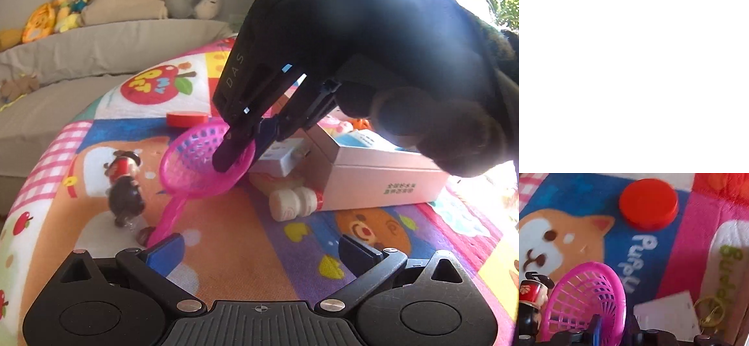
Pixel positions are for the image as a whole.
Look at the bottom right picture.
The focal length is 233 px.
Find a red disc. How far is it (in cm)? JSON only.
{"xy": [649, 207], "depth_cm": 24.0}
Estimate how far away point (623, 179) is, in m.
0.283
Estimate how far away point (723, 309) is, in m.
0.190
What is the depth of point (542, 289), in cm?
21.4
